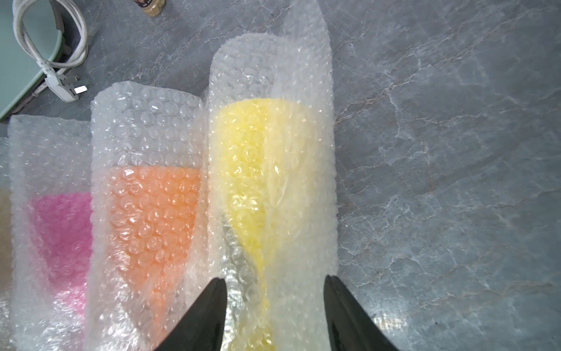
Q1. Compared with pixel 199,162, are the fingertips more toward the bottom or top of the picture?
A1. bottom

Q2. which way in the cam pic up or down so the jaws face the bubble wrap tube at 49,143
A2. up

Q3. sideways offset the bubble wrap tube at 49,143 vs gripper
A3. left 20.7 centimetres

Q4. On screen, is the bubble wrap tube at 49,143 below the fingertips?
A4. no

